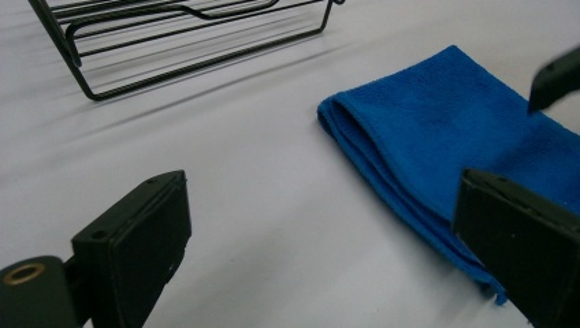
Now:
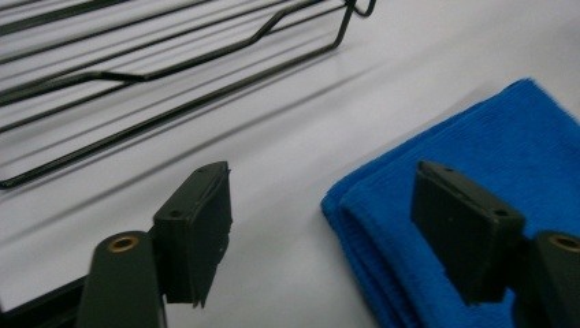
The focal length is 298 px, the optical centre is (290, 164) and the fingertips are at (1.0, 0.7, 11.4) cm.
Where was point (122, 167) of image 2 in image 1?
[174, 93]
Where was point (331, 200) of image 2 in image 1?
[324, 104]
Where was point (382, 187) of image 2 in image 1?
[357, 95]
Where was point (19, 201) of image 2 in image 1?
[105, 108]
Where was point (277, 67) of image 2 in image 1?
[279, 40]
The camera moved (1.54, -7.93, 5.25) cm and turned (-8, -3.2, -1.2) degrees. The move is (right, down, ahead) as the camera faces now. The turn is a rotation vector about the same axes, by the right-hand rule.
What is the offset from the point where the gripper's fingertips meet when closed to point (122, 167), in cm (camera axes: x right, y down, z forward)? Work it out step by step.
Match in image 1: (174, 93)
Lens distortion: small
Without the rotation = (174, 93) rotated by (8, 3.2, 1.2) degrees = (190, 47)
Shift in y = 47 - 167 = -120 px
Pixels from centre = 47 - 164 = -117 px
Depth = (focal length · move down - pixels from centre · move ahead) / shift = (298 · (-7.93) - (-117) · 5.25) / (-120) = (-2363.14 - (-614.25)) / (-120) = -1748.89 / (-120) = 14.6 cm
Right of the camera = (x - centre x) · depth / focal length = (122 - 290) · 14.6 / 298 = -8.2 cm
Down from the camera = (y - centre y) · depth / focal length = (167 - 164) · 14.6 / 298 = 0.1 cm
Offset = (right, down, depth) - fingertips = (-8.2, 0.1, 14.6) - (1.0, 0.7, 11.4) = (-9.2, -0.6, 3.2) cm
Between the fingers? no
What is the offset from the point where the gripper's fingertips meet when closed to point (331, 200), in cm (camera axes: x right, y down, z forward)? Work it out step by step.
Match in image 1: (324, 104)
Lens distortion: small
Without the rotation = (324, 104) rotated by (8, 3.2, 1.2) degrees = (344, 59)
Shift in y = 59 - 200 = -141 px
Pixels from centre = 59 - 164 = -105 px
Depth = (focal length · move down - pixels from centre · move ahead) / shift = (298 · (-7.93) - (-105) · 5.25) / (-141) = (-2363.14 - (-551.25)) / (-141) = -1811.89 / (-141) = 12.9 cm
Right of the camera = (x - centre x) · depth / focal length = (331 - 290) · 12.9 / 298 = 1.8 cm
Down from the camera = (y - centre y) · depth / focal length = (200 - 164) · 12.9 / 298 = 1.6 cm
Offset = (right, down, depth) - fingertips = (1.8, 1.6, 12.9) - (1.0, 0.7, 11.4) = (0.8, 0.9, 1.5) cm
Between the fingers? maybe
